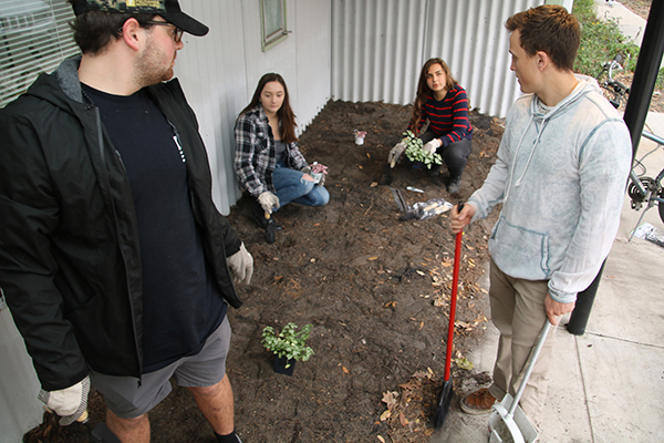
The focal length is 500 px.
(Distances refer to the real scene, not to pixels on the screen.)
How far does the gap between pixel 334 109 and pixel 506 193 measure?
18.4ft

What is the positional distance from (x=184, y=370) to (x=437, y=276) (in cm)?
256

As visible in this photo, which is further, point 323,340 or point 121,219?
point 323,340

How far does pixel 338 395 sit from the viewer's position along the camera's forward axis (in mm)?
3141

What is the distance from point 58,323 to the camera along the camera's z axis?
1682mm

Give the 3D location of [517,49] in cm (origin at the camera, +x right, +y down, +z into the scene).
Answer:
(80, -74, 216)

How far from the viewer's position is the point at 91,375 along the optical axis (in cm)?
203

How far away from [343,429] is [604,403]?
65.1 inches

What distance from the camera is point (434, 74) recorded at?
5.25 m

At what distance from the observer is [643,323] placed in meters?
3.82

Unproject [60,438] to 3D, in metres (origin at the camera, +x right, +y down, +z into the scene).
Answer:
(-1.48, 1.18, 2.74)

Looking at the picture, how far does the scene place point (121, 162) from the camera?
5.69 feet

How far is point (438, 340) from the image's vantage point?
3613 millimetres

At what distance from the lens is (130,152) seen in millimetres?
1803

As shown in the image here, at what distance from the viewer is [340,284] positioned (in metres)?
4.18

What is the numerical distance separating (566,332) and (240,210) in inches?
121

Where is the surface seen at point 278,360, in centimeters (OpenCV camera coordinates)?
(-34, 89, 322)

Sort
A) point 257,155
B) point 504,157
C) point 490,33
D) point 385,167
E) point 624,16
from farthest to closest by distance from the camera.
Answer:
point 624,16 > point 490,33 > point 385,167 > point 257,155 > point 504,157

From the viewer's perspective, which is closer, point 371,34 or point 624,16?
point 371,34

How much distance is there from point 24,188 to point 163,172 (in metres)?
0.47

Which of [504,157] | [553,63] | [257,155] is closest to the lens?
[553,63]

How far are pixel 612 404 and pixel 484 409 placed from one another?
0.85 meters
